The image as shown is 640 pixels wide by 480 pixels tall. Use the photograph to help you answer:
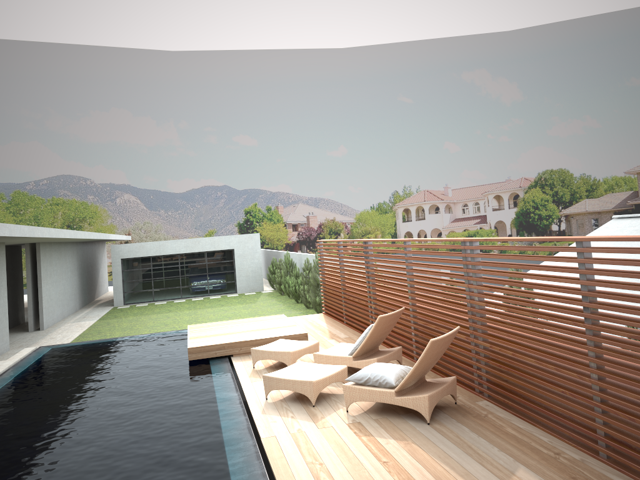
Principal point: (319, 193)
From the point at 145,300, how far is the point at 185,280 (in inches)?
78.7

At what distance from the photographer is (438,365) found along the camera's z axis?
7.08 meters

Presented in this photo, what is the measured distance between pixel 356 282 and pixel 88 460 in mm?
5915

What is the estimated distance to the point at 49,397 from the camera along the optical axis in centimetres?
757

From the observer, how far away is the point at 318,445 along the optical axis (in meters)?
5.06

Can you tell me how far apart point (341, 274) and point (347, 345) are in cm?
334

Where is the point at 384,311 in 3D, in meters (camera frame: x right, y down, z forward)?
(1.06, 1.96, 9.16)

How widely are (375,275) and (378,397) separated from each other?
3690 mm

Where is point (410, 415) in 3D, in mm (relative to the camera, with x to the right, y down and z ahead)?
(929, 2272, 5645)

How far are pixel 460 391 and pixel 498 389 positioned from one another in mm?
723

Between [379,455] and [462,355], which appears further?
[462,355]

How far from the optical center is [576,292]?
4.43 m

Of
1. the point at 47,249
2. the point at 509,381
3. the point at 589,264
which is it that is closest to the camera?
the point at 589,264

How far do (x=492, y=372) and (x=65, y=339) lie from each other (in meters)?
14.3

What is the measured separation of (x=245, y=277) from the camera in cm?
2635

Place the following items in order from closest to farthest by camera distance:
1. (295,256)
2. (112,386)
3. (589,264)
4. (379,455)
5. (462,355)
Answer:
(589,264)
(379,455)
(462,355)
(112,386)
(295,256)

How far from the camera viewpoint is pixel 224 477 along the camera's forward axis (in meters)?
4.56

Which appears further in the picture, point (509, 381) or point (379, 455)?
point (509, 381)

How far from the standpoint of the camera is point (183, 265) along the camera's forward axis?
2588 cm

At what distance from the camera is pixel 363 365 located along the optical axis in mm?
7116

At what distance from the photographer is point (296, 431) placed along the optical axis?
215 inches

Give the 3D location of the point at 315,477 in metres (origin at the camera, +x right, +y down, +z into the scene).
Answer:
(-0.03, 2.27, 4.41)

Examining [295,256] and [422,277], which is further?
[295,256]
